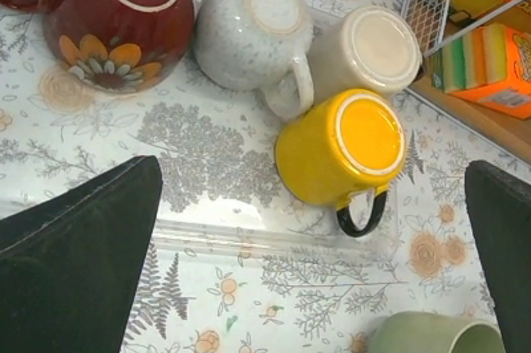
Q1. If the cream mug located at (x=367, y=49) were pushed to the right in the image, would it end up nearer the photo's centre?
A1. No

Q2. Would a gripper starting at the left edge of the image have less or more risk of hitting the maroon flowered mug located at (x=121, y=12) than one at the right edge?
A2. More

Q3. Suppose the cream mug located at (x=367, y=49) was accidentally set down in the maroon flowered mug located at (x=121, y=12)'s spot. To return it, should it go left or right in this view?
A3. Right

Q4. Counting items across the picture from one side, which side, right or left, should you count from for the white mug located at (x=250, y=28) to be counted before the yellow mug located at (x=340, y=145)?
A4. Left

